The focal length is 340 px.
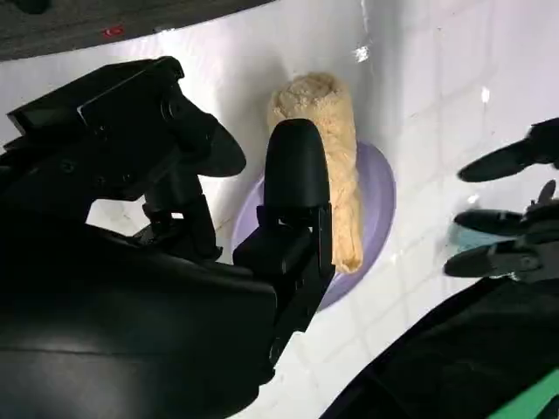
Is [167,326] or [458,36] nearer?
[167,326]

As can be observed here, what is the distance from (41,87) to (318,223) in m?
0.192

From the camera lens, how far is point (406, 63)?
334 millimetres

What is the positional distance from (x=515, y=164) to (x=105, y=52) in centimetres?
28.5

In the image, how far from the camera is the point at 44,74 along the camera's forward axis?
199 millimetres

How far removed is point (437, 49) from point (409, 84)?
47mm

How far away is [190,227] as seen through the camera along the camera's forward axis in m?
0.126

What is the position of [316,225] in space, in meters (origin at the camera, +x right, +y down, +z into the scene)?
(0.013, 0.004, 0.117)

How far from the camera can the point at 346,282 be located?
0.395m

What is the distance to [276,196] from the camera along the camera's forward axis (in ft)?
0.400

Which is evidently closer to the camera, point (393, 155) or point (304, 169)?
point (304, 169)

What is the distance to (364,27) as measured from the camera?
29.6 cm

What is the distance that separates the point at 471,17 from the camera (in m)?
0.352

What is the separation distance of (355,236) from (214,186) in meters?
0.127

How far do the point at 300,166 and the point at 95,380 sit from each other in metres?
0.087

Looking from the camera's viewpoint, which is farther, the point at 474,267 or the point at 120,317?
the point at 474,267

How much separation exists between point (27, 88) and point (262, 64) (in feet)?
0.505

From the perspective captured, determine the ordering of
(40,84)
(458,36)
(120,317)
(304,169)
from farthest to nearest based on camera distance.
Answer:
(458,36)
(40,84)
(304,169)
(120,317)

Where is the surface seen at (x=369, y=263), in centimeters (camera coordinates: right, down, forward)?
(10.2, 5.8, 39.3)

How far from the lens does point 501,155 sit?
0.807 ft

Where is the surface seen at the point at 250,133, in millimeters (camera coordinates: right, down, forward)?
(-24, -64, 278)

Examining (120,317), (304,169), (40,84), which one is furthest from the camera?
(40,84)

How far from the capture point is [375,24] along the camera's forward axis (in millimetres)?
300
